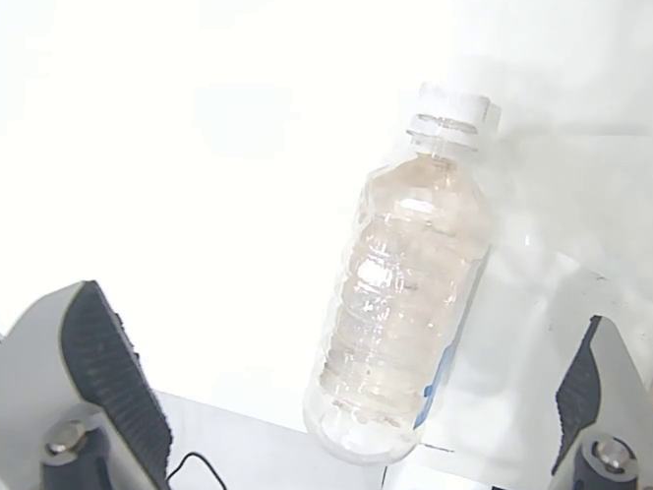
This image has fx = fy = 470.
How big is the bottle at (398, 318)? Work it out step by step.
True span ≈ 17.5 cm
Edge pixels: (358, 462), (461, 94)
Span in the image = √((461 - 358)² + (462 - 94)²) = 382 px
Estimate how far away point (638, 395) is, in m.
0.10
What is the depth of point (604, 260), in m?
0.23
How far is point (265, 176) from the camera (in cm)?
26.1
